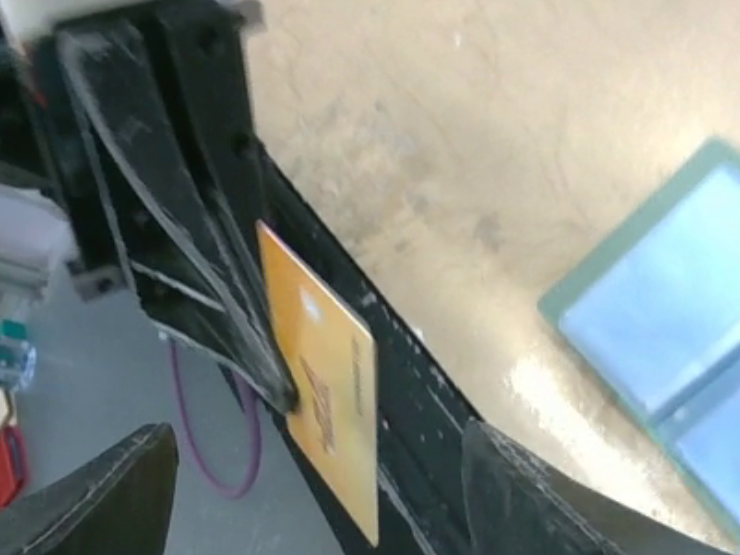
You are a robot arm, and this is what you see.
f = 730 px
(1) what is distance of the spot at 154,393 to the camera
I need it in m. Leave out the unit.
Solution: 0.571
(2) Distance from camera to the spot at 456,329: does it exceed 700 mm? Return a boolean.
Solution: False
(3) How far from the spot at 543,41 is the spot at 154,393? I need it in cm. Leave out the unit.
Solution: 38.1
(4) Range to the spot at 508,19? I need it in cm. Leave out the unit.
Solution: 43.7
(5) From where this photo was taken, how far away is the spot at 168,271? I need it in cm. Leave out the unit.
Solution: 24.1
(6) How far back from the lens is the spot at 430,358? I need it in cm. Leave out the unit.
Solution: 40.5
